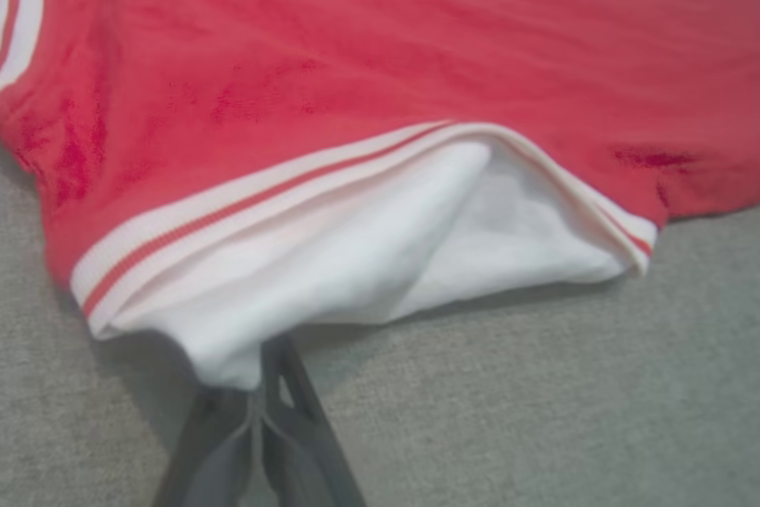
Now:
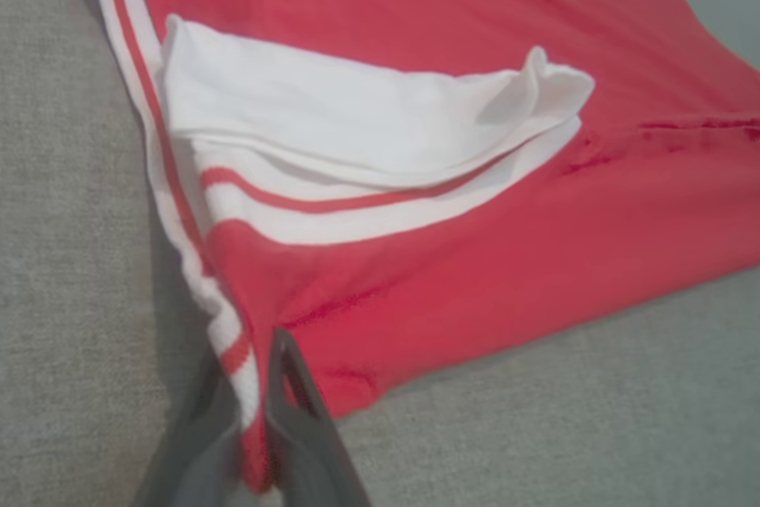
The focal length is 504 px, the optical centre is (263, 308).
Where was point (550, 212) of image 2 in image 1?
[507, 75]
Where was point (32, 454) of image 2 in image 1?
out of view
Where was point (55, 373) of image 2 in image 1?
out of view
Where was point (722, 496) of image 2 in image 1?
out of view
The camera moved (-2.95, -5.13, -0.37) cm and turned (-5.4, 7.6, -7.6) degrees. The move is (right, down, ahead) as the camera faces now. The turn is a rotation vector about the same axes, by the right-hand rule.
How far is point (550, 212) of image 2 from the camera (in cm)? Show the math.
Match in image 1: (507, 75)
Lens distortion: small
Without the rotation = (507, 75) rotated by (5.4, -7.6, 7.6) degrees = (469, 61)
Shift in y = 61 − 212 = -151 px
Pixels from centre = 61 − 308 = -247 px
Depth = (focal length × move down − pixels from centre × move ahead) ÷ shift = (504 × (-5.13) − (-247) × (-0.37)) ÷ (-151) = (-2585.52 − 91.39) ÷ (-151) = -2676.91 ÷ (-151) = 17.7 cm
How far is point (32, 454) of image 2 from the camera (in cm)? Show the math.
Match in image 1: out of view, so can't triangulate
Depth ≈ 9.7 cm
